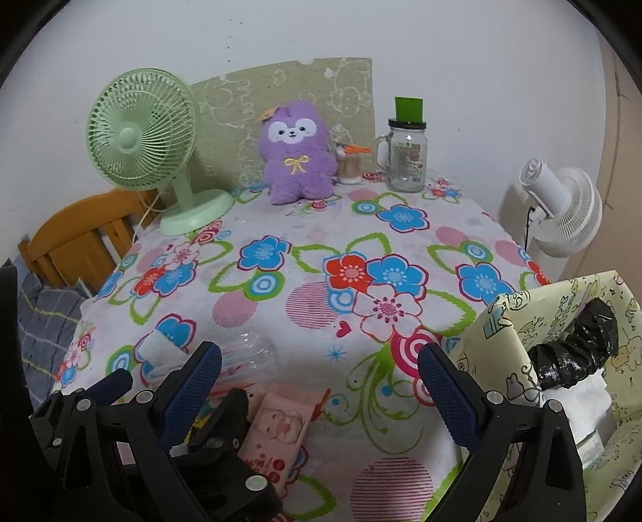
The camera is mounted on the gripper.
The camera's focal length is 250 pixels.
Find a pink pack. Give the pixel, then the depth in cm. It may not be in the frame, in which case answer N/A. -> (280, 430), 15.1 cm
Estimate, in the real 3D scene, the distance from the point at (284, 342) to the point at (326, 476). Use a full sentence. -> From the point at (284, 342) to the point at (326, 476) it is 12.6 cm.
Please tell me the depth of the cotton swab holder as seen from the camera. Use a full sentence. It may not be in the frame, in which case answer N/A. -> The cotton swab holder is at a depth of 46.6 cm.
